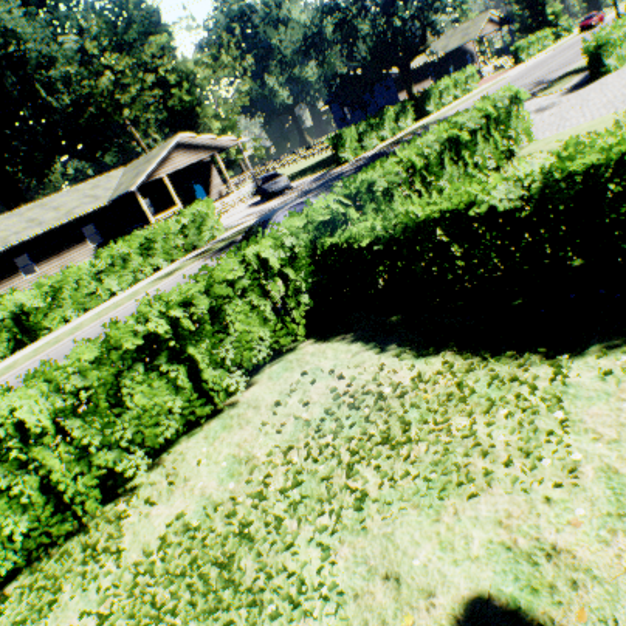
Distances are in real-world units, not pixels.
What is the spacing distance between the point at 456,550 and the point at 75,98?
57328 mm

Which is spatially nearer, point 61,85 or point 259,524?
point 259,524

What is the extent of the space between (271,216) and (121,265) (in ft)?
41.5

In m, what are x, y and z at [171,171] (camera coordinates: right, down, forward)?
(-10.45, -10.59, 36.67)

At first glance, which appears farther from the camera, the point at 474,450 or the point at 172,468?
the point at 172,468

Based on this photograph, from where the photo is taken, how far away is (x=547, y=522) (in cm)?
386

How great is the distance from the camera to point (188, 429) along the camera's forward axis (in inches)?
325

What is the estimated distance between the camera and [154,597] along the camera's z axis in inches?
205

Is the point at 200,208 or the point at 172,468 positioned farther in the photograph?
the point at 200,208

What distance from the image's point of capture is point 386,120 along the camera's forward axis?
37.2 metres

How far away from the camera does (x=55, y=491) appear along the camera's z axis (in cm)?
724

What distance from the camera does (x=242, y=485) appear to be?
6263mm

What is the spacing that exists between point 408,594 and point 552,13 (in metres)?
72.8

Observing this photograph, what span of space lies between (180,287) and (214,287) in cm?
53

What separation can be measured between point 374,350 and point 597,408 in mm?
3709

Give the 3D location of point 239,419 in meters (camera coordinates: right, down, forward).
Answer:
(-1.13, 1.63, 7.83)

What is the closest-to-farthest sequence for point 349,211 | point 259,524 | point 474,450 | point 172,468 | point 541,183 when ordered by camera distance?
1. point 474,450
2. point 259,524
3. point 541,183
4. point 172,468
5. point 349,211

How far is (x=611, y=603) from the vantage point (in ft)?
10.3

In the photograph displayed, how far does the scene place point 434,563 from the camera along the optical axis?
4073 mm

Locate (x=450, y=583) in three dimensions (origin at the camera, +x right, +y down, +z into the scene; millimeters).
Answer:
(1052, 2052, 3851)

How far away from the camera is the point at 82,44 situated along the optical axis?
2220 inches

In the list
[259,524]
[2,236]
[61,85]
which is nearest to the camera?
[259,524]

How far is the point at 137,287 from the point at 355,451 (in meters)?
19.9
